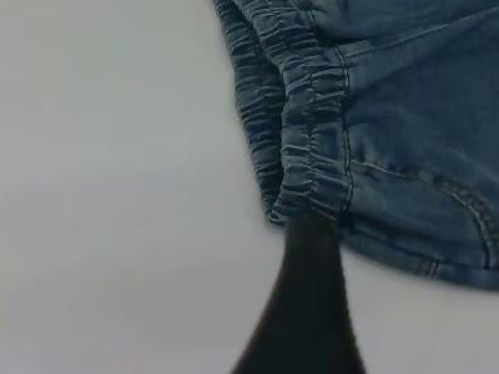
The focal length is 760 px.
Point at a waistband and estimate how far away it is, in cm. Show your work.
Location: (291, 94)
Edges: (237, 100), (346, 74)
Apparent size = √((346 − 237)² + (100 − 74)²) = 112 px
Physical size ≈ 7.7 cm
Distance from the camera = focal length × physical size ÷ apparent size = 760 × 7.7 ÷ 112 = 52.2 cm
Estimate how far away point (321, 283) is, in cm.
10.2
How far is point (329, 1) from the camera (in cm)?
56.3
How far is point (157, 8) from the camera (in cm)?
59.5
